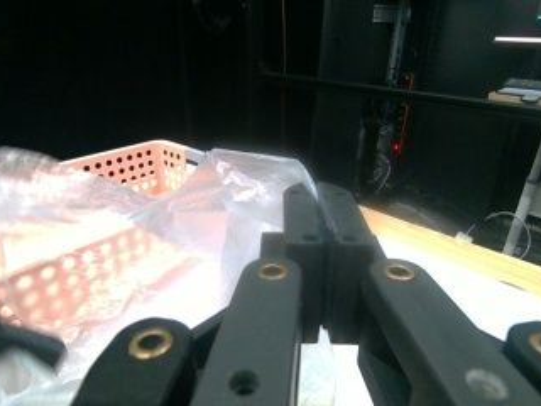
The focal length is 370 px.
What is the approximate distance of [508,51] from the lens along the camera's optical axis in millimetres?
1592

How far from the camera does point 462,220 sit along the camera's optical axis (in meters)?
1.718

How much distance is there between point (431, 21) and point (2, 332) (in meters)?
2.103

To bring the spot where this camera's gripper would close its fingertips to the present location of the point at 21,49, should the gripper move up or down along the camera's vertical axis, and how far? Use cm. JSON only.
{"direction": "up", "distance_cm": 37.1}

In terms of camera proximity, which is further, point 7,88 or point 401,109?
point 401,109

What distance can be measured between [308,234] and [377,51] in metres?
2.002

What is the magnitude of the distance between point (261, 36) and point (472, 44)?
3.488 feet

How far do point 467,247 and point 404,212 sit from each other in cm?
149.2

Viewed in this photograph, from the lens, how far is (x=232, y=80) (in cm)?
142.8

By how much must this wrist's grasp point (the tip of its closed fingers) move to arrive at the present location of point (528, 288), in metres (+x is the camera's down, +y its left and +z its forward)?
(0.086, -0.265, 0.271)

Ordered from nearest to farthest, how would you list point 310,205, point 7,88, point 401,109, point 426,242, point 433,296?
point 433,296 < point 310,205 < point 426,242 < point 7,88 < point 401,109

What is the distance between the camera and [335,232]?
82mm

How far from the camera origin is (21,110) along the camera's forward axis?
36.38 inches

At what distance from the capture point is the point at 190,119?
1396 millimetres

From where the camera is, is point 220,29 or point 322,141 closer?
point 220,29

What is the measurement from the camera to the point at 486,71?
1683 millimetres

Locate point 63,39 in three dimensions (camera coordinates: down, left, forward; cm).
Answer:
(-42.1, 53.3, 96.5)

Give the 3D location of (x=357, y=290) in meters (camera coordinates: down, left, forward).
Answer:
(0.019, -0.019, 0.079)

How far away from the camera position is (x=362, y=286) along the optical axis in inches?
2.90

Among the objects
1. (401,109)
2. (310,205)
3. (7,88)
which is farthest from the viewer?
(401,109)

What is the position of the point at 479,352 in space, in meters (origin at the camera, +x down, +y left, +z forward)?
(0.021, -0.029, 0.050)

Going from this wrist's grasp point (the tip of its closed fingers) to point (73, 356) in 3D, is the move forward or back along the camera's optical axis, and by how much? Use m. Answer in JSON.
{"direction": "forward", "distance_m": 0.157}

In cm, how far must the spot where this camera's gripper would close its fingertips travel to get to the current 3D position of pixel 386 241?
36.1

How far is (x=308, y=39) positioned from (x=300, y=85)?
8.76 inches

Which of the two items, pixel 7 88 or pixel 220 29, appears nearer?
pixel 7 88

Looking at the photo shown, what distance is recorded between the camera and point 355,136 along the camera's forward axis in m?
1.697

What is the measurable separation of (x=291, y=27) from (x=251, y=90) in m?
0.292
